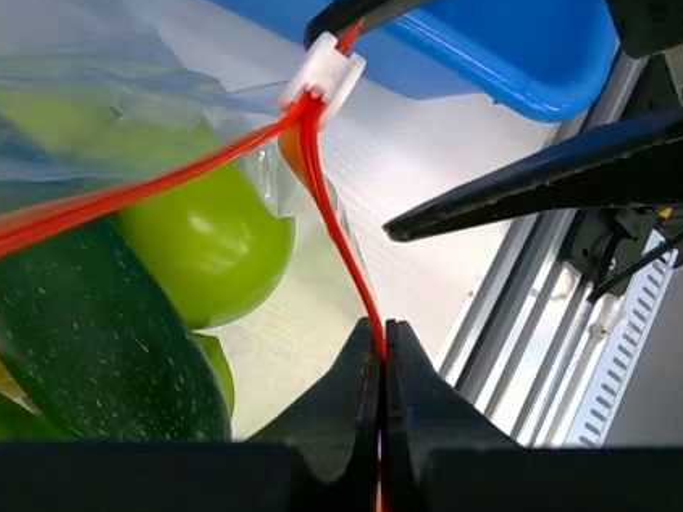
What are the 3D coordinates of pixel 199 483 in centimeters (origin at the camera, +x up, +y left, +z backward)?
(-1.2, 0.7, -3.3)

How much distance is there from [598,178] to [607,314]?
39.2 cm

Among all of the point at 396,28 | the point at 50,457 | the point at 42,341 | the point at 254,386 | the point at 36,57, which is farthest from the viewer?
the point at 254,386

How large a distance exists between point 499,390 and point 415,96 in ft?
0.686

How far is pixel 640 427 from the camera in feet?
1.620

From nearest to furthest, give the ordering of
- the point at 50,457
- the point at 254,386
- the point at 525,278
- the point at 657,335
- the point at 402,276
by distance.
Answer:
the point at 50,457 → the point at 254,386 → the point at 402,276 → the point at 525,278 → the point at 657,335

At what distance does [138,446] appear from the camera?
3.4 cm

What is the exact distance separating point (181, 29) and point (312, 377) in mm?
207

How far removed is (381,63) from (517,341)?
0.220m

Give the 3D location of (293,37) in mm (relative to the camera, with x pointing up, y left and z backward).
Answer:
(124, 27, -359)

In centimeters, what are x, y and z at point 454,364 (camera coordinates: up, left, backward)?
(-7.2, -7.6, -41.8)

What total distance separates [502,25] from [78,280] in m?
0.277

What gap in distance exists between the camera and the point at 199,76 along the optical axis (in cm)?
34.5

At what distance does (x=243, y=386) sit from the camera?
0.359m

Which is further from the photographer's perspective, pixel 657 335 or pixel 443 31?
pixel 657 335

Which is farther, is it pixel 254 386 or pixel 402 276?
pixel 402 276

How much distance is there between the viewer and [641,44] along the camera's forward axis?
0.153m

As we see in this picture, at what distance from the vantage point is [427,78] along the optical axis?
0.329 meters

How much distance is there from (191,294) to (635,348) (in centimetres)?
39.7

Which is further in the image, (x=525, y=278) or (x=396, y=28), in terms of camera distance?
(x=525, y=278)

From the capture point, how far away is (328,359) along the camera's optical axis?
38.0 centimetres

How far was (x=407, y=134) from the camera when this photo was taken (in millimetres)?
402

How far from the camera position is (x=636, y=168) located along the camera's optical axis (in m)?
0.116
